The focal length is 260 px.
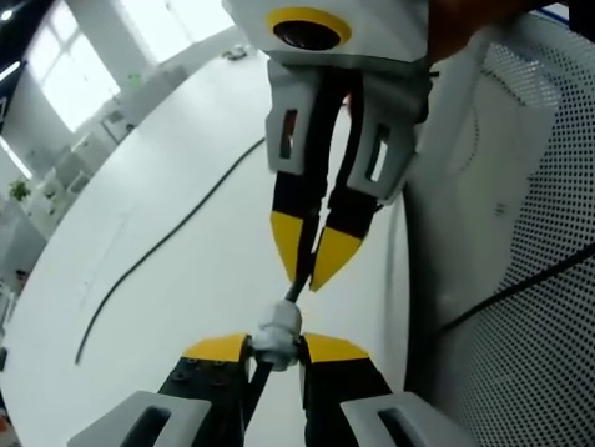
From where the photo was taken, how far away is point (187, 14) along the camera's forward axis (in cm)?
168.9

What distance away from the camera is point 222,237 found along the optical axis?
36.8 cm

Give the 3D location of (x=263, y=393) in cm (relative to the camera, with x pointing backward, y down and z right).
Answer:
(-21.5, 16.4, -2.8)

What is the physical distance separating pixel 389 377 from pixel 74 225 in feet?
3.129

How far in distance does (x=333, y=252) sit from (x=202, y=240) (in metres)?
0.292

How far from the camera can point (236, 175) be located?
0.460m

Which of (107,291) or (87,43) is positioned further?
(87,43)

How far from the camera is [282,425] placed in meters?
0.189

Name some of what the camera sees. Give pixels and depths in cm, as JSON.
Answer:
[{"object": "gland", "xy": [278, 329], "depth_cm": 11.0}]

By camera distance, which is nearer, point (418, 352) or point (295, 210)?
point (295, 210)

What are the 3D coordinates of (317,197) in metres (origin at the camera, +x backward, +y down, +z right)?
(-0.145, -0.014, 0.011)

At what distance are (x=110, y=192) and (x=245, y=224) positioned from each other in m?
0.598

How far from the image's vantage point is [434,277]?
235mm

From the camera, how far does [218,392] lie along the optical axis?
6.3cm

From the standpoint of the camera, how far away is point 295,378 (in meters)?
0.217

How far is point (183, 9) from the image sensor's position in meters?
1.638

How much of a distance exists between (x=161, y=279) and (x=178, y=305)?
0.227ft

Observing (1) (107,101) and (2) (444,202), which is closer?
(2) (444,202)
